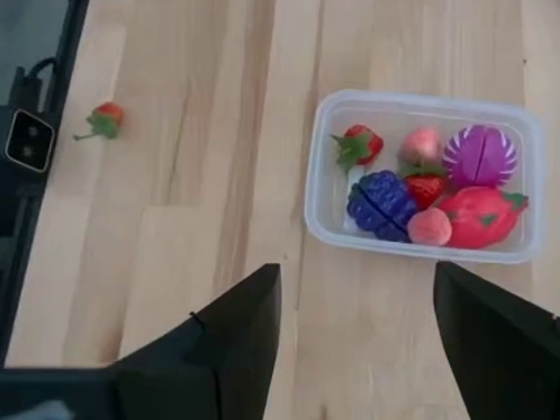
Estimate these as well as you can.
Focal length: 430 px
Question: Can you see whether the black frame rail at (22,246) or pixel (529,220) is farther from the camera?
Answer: The black frame rail at (22,246) is further away.

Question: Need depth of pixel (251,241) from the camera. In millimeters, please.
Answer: About 358 mm from the camera.

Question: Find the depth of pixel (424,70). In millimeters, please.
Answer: 377 mm or so.

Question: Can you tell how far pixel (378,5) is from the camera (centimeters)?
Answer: It's about 39.7 cm away.

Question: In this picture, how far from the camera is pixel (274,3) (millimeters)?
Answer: Its depth is about 409 mm.

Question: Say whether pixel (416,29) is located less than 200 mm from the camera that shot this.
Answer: No

